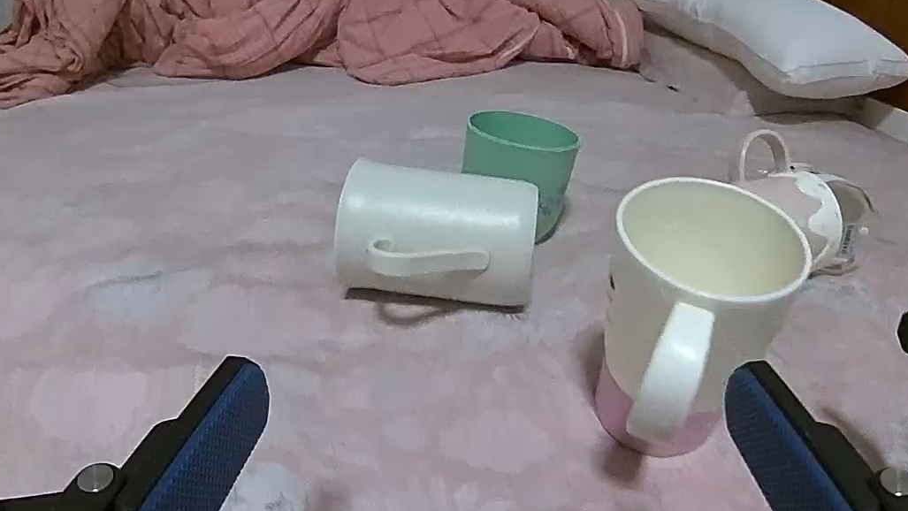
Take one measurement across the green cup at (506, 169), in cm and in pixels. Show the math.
Actual size ~ 8.1 cm
Opposite edges: (463, 159), (566, 185)
Apparent size = sqrt((566 - 463)**2 + (185 - 159)**2) = 106 px
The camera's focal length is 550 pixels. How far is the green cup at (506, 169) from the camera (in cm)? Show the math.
Distance from the camera = focal length * actual size / apparent size = 550 * 8.1 / 106 = 42.0 cm
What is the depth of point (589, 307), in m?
0.331
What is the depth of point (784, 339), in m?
0.298
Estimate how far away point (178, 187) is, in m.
0.444
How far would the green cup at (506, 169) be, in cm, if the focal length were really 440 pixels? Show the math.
Distance from the camera = focal length * actual size / apparent size = 440 * 8.1 / 106 = 33.6 cm
